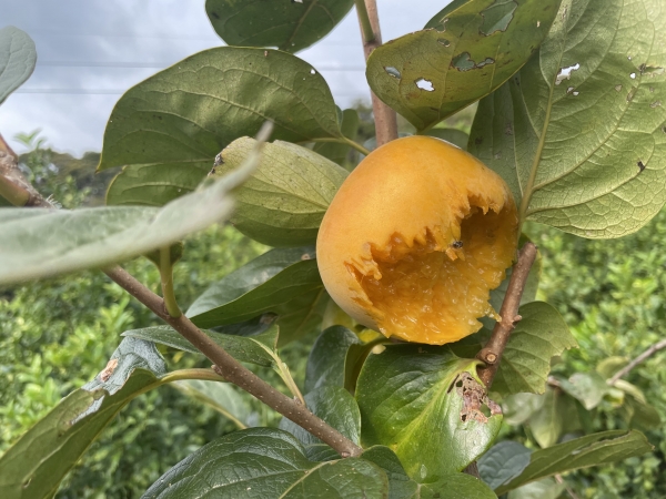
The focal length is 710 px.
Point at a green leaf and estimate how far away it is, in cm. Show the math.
Location: (209, 118)
Opposite edges: (100, 162), (318, 73)
Apparent size = sqrt((318 - 100)^2 + (162 - 73)^2) = 235 px
Physical size ≈ 9.6 cm
Distance = focal length * physical size / apparent size = 710 * 9.6 / 235 = 29.0 cm
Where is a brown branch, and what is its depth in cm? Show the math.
Location: (235, 367)
Opposite edges: (104, 270), (360, 454)
Apparent size = sqrt((360 - 104)^2 + (454 - 270)^2) = 315 px
Physical size ≈ 10.9 cm
Distance = focal length * physical size / apparent size = 710 * 10.9 / 315 = 24.6 cm
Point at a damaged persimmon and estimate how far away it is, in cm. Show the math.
Location: (419, 241)
Opposite edges: (383, 332), (456, 148)
Apparent size = sqrt((456 - 383)^2 + (332 - 148)^2) = 198 px
Physical size ≈ 7.3 cm
Distance = focal length * physical size / apparent size = 710 * 7.3 / 198 = 26.2 cm
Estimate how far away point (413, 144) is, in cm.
26.2
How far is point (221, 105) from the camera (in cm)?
28.8
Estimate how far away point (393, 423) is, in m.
0.273
